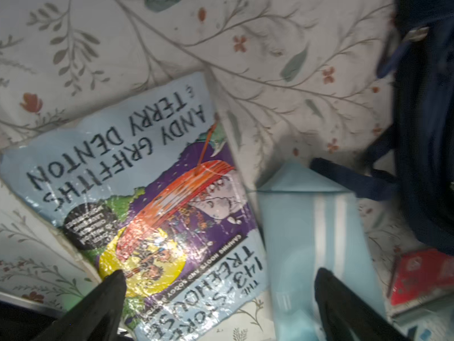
If the hand sits mid-frame, which side of it, right or left, has more room to spare because of the bag at (439, 133)? Return JSON.
Answer:
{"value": "left"}
If you cut the picture in two and binned the half without the part of the bag at (439, 133), which half, left or right, did you bin? Return JSON.
Answer:
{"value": "left"}
Which way does the red packet at (427, 270) travel if it's shoved inward, toward the photo's middle, left or right? Return JSON.
Answer:
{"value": "left"}
